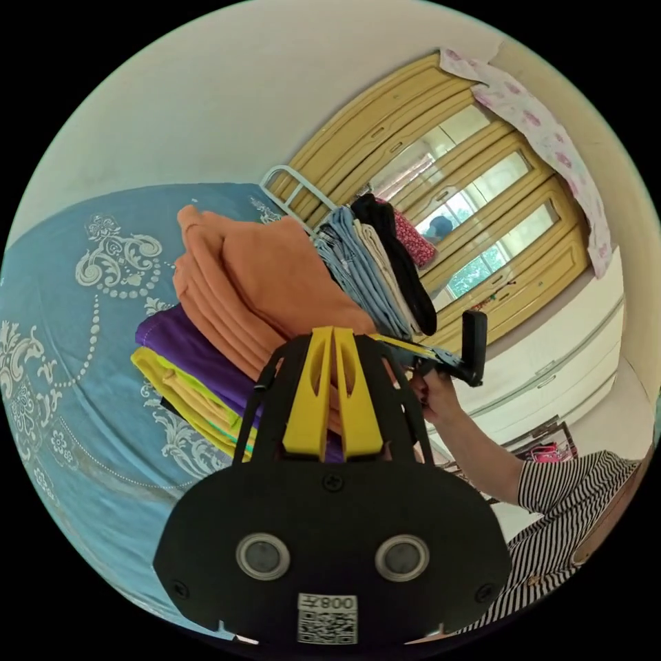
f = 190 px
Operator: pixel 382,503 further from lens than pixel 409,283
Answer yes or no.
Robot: No.
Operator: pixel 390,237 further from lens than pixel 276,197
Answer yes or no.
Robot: No.
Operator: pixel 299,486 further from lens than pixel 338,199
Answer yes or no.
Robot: No.
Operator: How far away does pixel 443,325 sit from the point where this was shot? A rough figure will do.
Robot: I'd estimate 112 cm.
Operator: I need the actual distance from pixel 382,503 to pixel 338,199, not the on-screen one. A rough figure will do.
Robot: Just about 113 cm.
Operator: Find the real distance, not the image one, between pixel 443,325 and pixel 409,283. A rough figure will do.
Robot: 91 cm or so.
